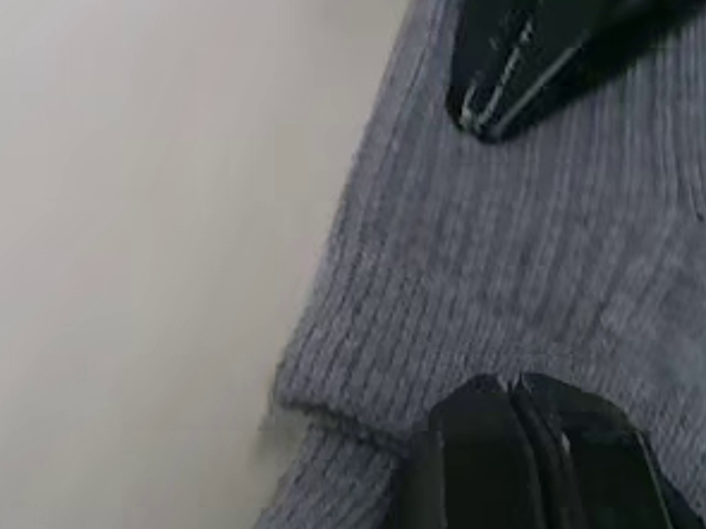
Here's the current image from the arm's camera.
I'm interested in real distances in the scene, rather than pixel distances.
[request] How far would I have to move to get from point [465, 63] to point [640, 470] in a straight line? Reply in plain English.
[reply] My estimate is 5.9 centimetres.
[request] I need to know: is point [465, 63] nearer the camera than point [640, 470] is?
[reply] No
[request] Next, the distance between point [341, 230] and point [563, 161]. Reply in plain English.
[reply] Approximately 2.8 centimetres.
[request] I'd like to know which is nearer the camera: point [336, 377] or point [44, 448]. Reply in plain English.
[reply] Point [336, 377], I think.
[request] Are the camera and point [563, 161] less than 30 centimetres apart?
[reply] Yes
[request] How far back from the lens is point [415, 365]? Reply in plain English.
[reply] I'd say 9.7 centimetres.
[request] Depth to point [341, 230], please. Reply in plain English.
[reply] The depth is 10.8 centimetres.
